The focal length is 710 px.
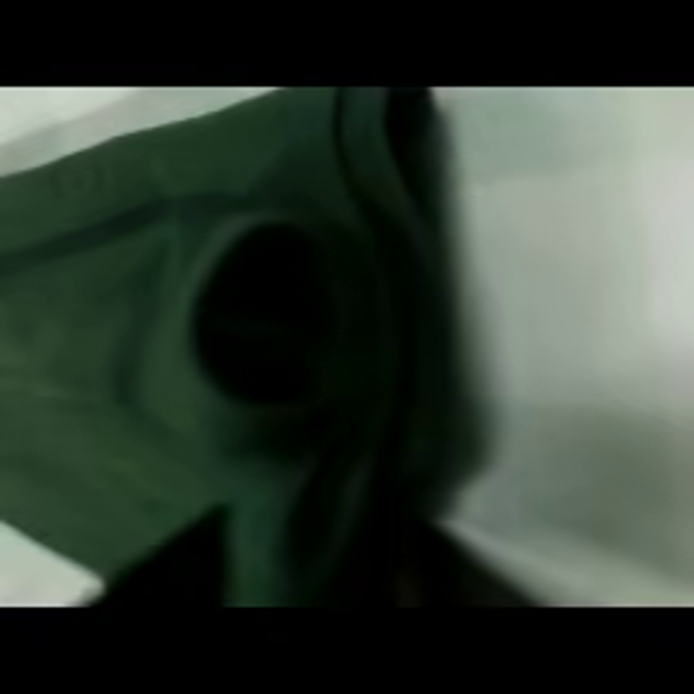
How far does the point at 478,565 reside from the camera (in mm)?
153
